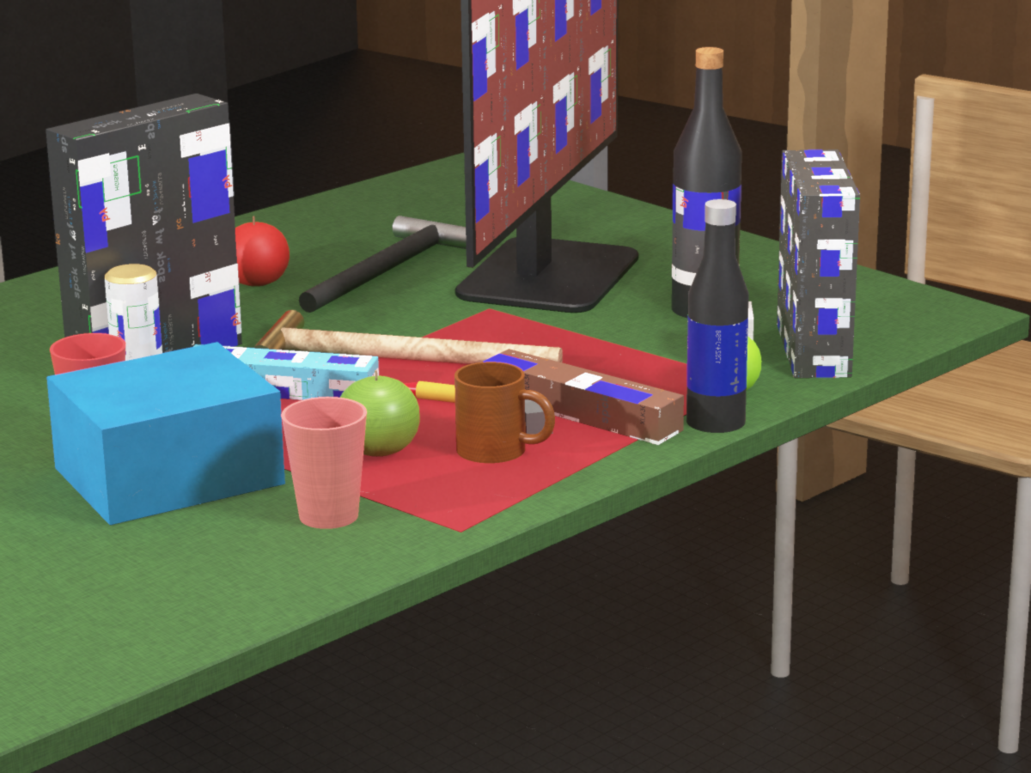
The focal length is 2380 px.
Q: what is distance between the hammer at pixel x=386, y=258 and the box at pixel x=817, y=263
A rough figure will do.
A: Approximately 2 ft
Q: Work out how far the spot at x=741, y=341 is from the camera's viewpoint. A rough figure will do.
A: Approximately 8 ft
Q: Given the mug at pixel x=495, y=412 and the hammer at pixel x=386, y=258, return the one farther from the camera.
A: The hammer
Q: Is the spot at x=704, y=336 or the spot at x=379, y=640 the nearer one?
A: The spot at x=704, y=336
